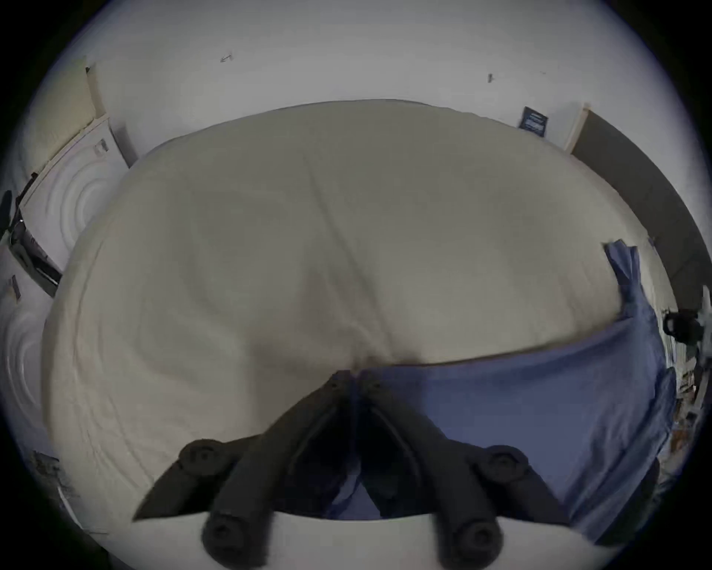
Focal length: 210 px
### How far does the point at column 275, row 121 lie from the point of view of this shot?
I'd say 397 millimetres.

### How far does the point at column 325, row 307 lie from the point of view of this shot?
I'd say 138 millimetres.

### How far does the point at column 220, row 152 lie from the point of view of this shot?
I'd say 304 millimetres.

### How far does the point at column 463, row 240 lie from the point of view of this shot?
I'd say 171 millimetres.

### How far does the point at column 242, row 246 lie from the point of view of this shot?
I'd say 166 millimetres.

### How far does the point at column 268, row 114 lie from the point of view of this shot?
I'd say 476 millimetres.

